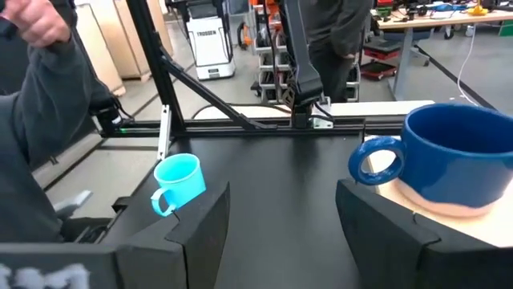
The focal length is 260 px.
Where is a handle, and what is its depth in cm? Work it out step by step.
Position in the image: (383, 143)
Opposite edges: (349, 160), (403, 160)
Size in the image = 403 - 349 = 54 px
Physical size ≈ 5.8 cm
Depth = focal length * physical size / size in the image = 260 * 5.8 / 54 = 27.9 cm
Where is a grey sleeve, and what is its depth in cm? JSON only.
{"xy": [54, 96], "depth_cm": 50.1}
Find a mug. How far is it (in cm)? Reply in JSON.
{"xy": [474, 140], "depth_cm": 30.2}
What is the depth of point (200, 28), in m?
3.483
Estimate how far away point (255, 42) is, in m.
2.348
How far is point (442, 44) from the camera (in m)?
3.768
